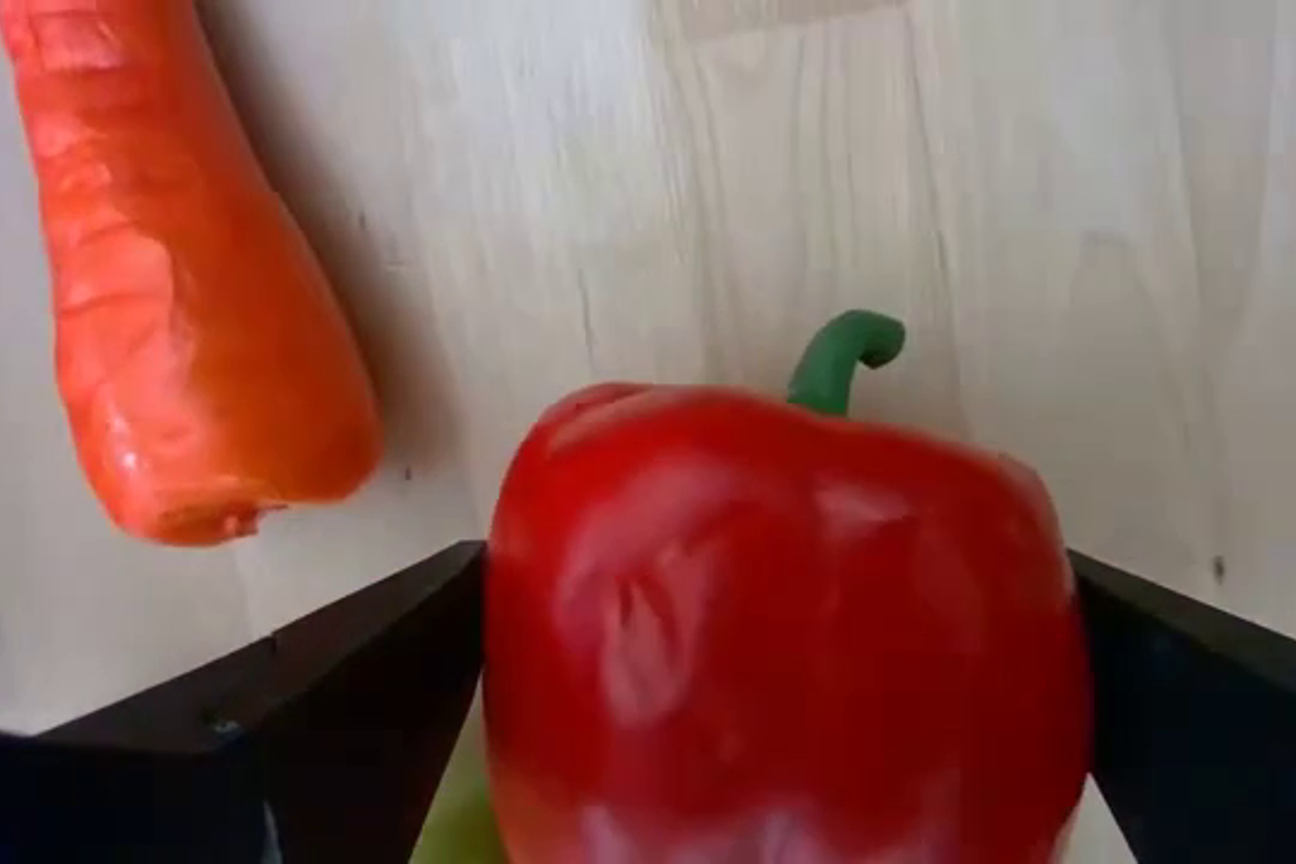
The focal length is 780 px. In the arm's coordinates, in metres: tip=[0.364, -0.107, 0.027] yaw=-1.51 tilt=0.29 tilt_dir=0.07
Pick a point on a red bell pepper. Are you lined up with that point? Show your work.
Red bell pepper: pixel (786, 630)
Spot straight below the gripper: (770, 575)
Gap right in the picture: about -0.002 m
Gap up in the picture: about 0.003 m
Picture right, in the arm's axes = (cos(yaw), sin(yaw)) = (cos(-1.51), sin(-1.51)) = (0.061, -0.998)
Picture up, in the arm's axes = (-sin(yaw), cos(yaw)) = (0.998, 0.061)
Move = gap right * picture right + gap up * picture up = -0.002 * (0.061, -0.998) + 0.003 * (0.998, 0.061) = (0.003, 0.002) m
New position = tip + move = (0.364, -0.107) + (0.003, 0.002) = (0.367, -0.105) m
Distance to move = sqrt(0.003^2 + 0.002^2) = 0.004 m
Lined up (within 0.02 m)? 0.004 < 0.02, so yes
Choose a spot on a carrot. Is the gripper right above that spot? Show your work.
Carrot: pixel (176, 277)
Spot straight below the gripper: (770, 575)
Gap right in the picture: about -0.085 m
Gap up in the picture: about 0.042 m
Picture right, in the arm's axes = (cos(yaw), sin(yaw)) = (cos(-1.51), sin(-1.51)) = (0.061, -0.998)
Picture up, in the arm's axes = (-sin(yaw), cos(yaw)) = (0.998, 0.061)
Move = gap right * picture right + gap up * picture up = -0.085 * (0.061, -0.998) + 0.042 * (0.998, 0.061) = (0.037, 0.087) m
New position = tip + move = (0.364, -0.107) + (0.037, 0.087) = (0.401, -0.020) m
Distance to move = sqrt(0.037^2 + 0.087^2) = 0.095 m
Lined up (within 0.02 m)? 0.095 >= 0.02, so no
